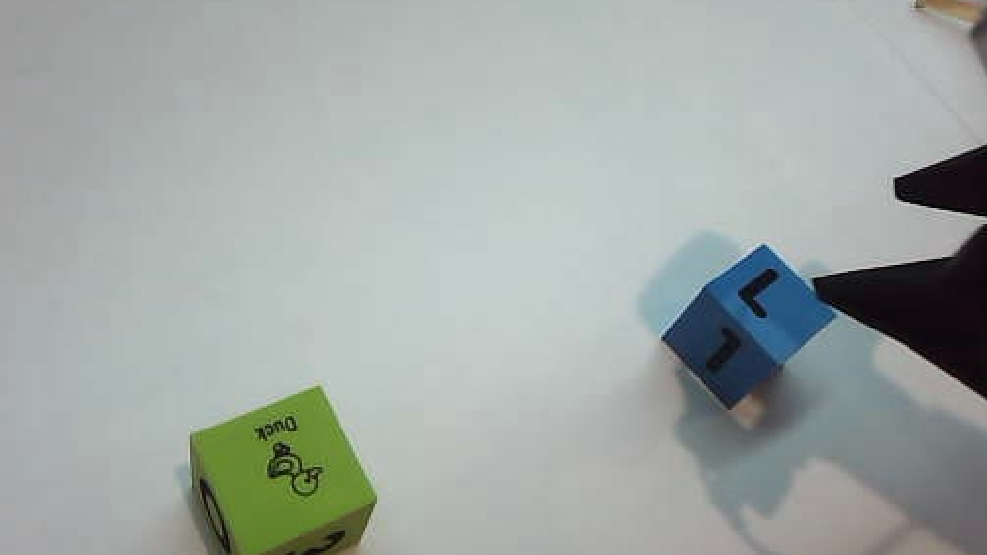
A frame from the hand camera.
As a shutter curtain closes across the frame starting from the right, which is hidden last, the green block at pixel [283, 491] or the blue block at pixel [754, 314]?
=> the green block
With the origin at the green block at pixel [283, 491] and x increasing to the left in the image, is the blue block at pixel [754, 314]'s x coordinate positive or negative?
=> negative
